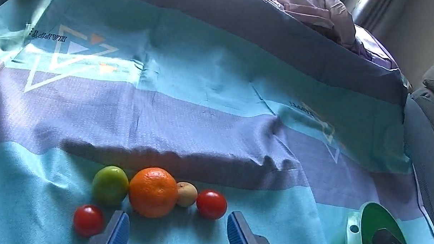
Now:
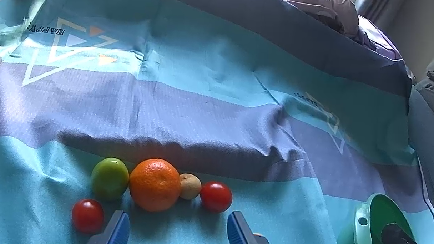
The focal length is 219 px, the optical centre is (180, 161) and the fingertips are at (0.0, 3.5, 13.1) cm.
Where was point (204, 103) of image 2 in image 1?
[202, 113]
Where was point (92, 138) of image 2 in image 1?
[93, 146]
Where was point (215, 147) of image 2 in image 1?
[211, 157]
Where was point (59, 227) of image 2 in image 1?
[61, 231]
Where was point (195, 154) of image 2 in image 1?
[192, 163]
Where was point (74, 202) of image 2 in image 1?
[75, 208]
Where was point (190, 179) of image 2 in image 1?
[187, 187]
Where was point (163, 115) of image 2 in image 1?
[162, 125]
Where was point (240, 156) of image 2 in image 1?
[234, 165]
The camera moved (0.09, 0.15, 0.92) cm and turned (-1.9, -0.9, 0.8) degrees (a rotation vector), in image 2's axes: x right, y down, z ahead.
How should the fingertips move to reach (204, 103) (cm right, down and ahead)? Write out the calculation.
Match in image 1: (202, 113)
Lens distortion: small
With the camera's turn undone = (202, 113) rotated by (1.9, 0.9, -0.8) degrees = (205, 105)
Disparity in y = 105 - 103 = 2 px, too small to triangulate
Estimated depth ~ 31.2 cm
Right of the camera ~ 3.5 cm
Down from the camera ~ -8.5 cm
Offset = (right, down, depth) - fingertips = (3.5, -8.5, 31.2) - (0.0, 3.5, 13.1) = (3.5, -12.0, 18.1) cm
Would the fingertips close on that exact spot? no
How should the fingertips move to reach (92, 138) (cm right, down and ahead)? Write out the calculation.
Match in image 1: (93, 146)
Lens distortion: small
With the camera's turn undone = (93, 146) rotated by (1.9, 0.9, -0.8) degrees = (96, 140)
Disparity in x = 96 - 92 = 4 px, too small to triangulate
Estimated depth ~ 18.6 cm
Right of the camera ~ -8.0 cm
Down from the camera ~ -2.1 cm
Offset = (right, down, depth) - fingertips = (-8.0, -2.1, 18.6) - (0.0, 3.5, 13.1) = (-8.0, -5.6, 5.5) cm
Would the fingertips close on that exact spot? no
